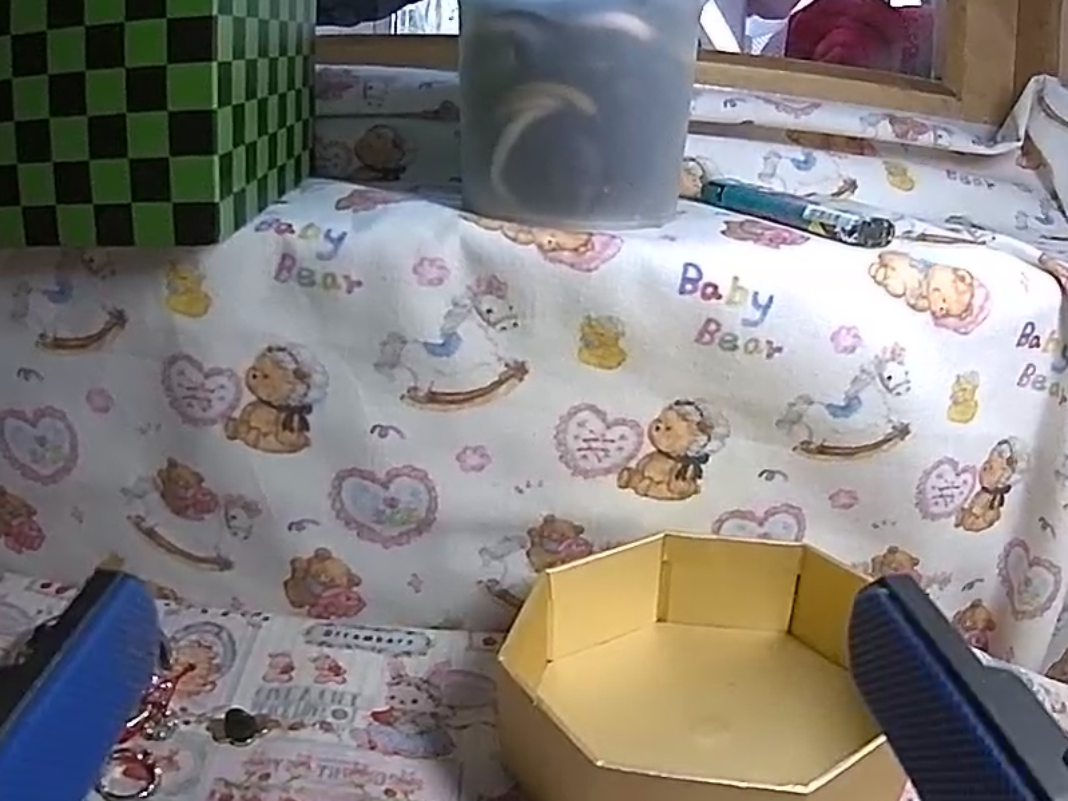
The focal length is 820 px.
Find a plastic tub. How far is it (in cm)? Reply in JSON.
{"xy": [582, 3], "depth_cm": 23.5}
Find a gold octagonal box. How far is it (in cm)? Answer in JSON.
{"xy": [686, 721], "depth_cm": 23.0}
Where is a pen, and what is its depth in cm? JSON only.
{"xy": [782, 207], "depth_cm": 28.2}
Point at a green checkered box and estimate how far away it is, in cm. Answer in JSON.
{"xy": [55, 32], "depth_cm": 19.8}
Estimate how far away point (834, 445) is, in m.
0.260
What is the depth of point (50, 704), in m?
0.075
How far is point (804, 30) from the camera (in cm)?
52.1
